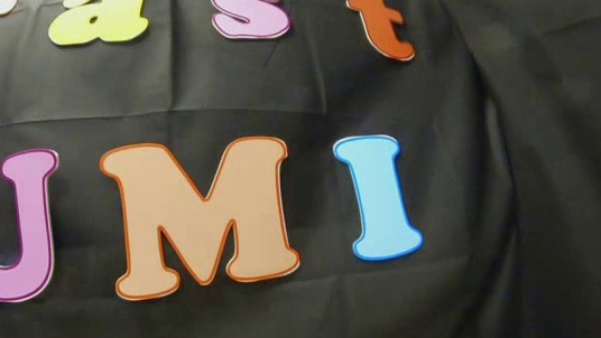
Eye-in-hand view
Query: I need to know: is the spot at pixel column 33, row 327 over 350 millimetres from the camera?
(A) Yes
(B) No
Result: (A)
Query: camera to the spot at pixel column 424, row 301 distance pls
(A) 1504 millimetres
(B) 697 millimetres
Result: (B)
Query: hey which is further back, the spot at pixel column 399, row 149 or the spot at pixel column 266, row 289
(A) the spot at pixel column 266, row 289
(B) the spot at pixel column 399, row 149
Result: (B)
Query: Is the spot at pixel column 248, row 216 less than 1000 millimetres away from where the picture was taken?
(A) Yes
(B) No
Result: (A)
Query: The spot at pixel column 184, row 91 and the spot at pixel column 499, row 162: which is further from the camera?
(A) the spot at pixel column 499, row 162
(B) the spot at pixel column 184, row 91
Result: (A)
